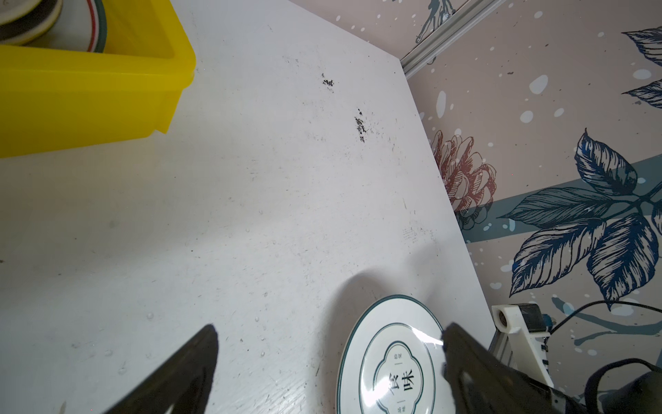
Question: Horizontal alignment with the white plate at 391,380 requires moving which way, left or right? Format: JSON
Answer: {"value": "right"}

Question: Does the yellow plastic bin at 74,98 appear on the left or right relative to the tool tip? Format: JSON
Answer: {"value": "left"}

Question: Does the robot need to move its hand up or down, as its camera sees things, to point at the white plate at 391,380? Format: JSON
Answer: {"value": "down"}

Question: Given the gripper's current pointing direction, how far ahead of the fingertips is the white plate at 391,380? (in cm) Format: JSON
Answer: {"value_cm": 10.8}

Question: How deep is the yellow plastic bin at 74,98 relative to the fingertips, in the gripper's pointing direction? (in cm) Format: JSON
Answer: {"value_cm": 7.7}

